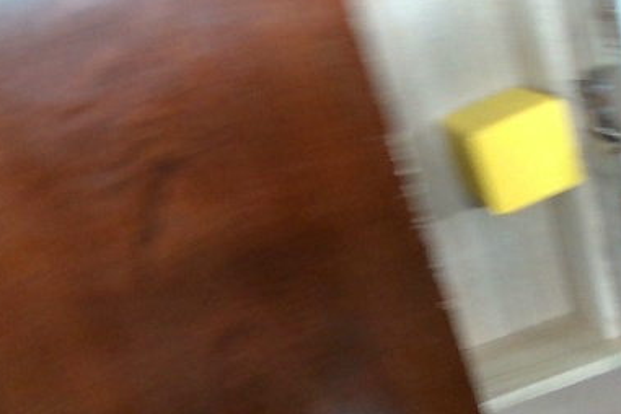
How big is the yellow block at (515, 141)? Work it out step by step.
Actual span ≈ 6.2 cm
Edge pixels: (498, 95), (539, 201)
Span in the image = √((539 - 498)² + (201 - 95)²) = 114 px
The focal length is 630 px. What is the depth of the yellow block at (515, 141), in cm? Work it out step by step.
Distance = focal length × actual span / span in the image = 630 × 6.2 / 114 = 34.3 cm
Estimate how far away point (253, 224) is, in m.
0.286
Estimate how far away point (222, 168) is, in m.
0.278
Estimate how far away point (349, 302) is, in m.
0.300
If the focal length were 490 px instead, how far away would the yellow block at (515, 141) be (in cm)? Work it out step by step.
Distance = focal length × actual span / span in the image = 490 × 6.2 / 114 = 26.6 cm
